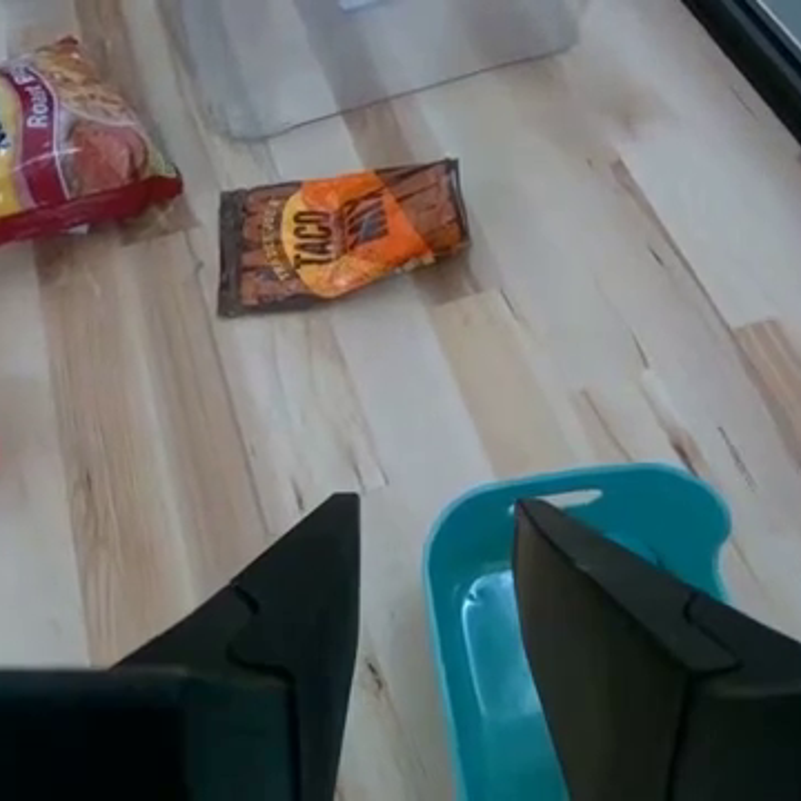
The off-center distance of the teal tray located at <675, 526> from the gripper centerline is 9.7 cm right.
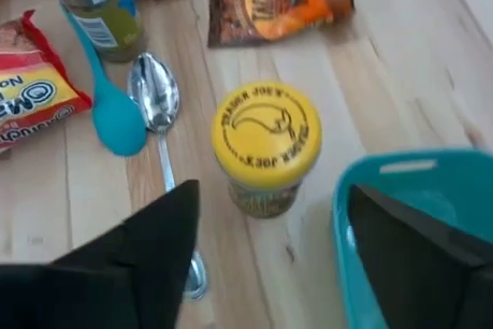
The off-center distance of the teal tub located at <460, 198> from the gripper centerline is 12.9 cm right.
